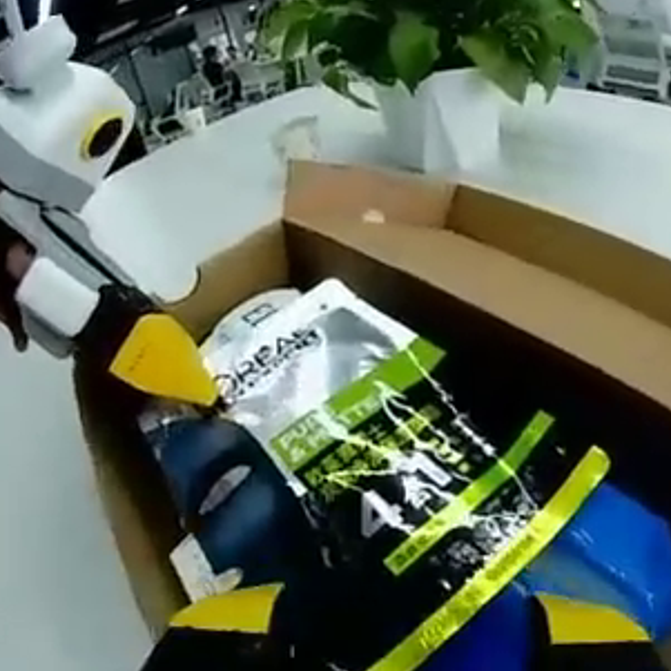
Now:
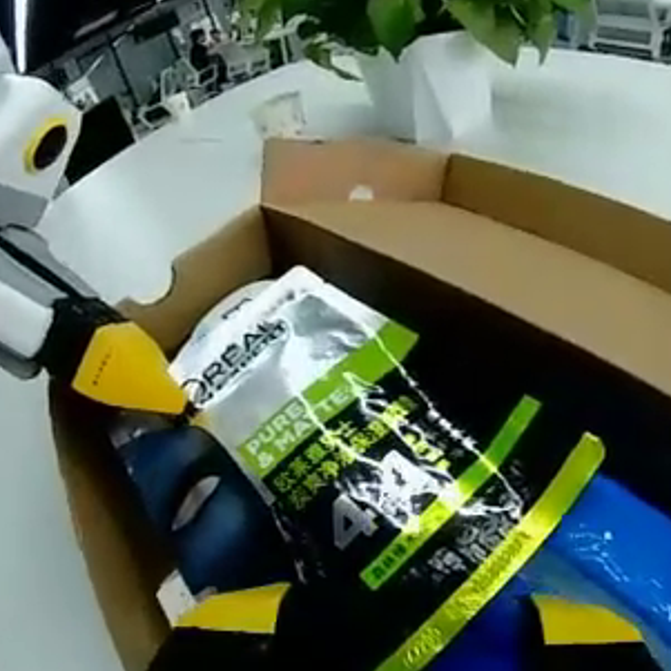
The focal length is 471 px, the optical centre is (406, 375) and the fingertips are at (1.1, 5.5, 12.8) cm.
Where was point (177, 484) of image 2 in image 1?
[207, 471]
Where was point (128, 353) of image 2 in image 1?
[164, 343]
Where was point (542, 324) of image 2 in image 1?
[558, 344]
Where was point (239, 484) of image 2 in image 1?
[270, 475]
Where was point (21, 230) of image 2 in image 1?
[66, 214]
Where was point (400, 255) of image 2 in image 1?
[421, 274]
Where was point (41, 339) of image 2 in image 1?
[84, 321]
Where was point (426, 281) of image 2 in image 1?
[445, 300]
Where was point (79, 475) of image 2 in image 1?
[103, 456]
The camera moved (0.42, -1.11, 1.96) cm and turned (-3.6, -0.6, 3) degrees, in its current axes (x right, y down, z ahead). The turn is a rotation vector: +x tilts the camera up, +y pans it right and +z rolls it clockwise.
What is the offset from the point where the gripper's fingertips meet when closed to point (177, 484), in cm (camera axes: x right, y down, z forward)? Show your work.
Match in image 1: (207, 471)
Lens distortion: too large to triangulate
Estimated depth ≈ 15.0 cm
Right of the camera ≈ -8.2 cm
Down from the camera ≈ 3.9 cm
Offset = (right, down, depth) − fingertips = (-8.2, 3.9, 15.0) − (1.1, 5.5, 12.8) = (-9.3, -1.6, 2.2) cm
Would closing now pinch that exact spot? no
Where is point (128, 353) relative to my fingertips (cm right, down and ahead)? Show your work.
Match in image 1: (164, 343)
Lens distortion: too large to triangulate
Estimated depth ≈ 15.5 cm
Right of the camera ≈ -10.5 cm
Down from the camera ≈ -0.8 cm
Offset = (right, down, depth) − fingertips = (-10.5, -0.8, 15.5) − (1.1, 5.5, 12.8) = (-11.6, -6.3, 2.7) cm
Would closing now pinch that exact spot? no
